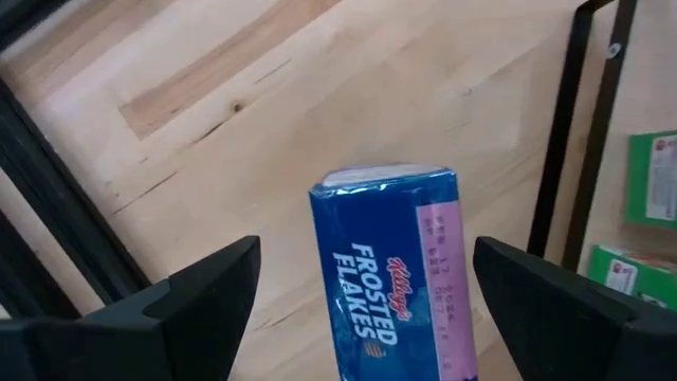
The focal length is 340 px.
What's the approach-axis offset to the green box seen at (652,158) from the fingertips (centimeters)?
Roughly 5.5 cm
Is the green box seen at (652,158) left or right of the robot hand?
Right
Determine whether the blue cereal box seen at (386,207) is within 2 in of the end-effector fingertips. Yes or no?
Yes
